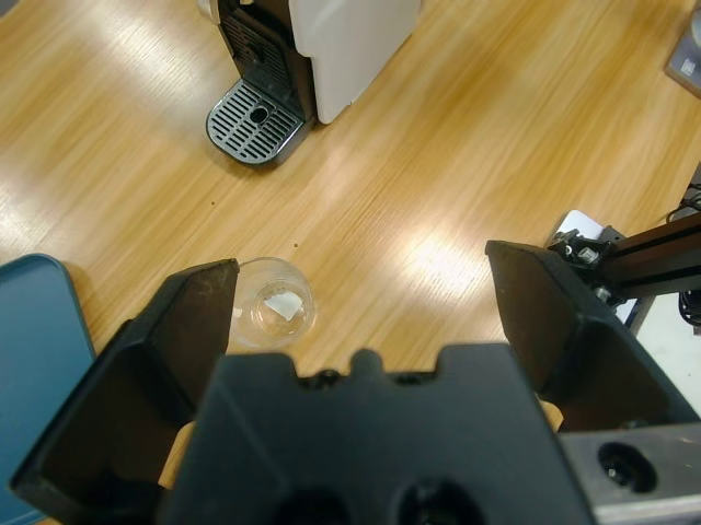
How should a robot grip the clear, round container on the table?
Grip it gently by its sides, since it may be fragile and its clear walls are hard to see.
I wonder if the spot at pixel (675, 86) is further away from the camera than the tumbler at (275, 315).
Yes.
Is the spot at pixel (49, 256) more in the foreground than the spot at pixel (434, 416)?
No.
So is the spot at pixel (363, 16) further from the camera than 0.15 m, would you say?
Yes.
Work out which of the spot at pixel (331, 55) and the spot at pixel (630, 84) is closer to the camera.
spot at pixel (331, 55)
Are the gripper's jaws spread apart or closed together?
spread apart
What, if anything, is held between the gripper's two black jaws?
nothing
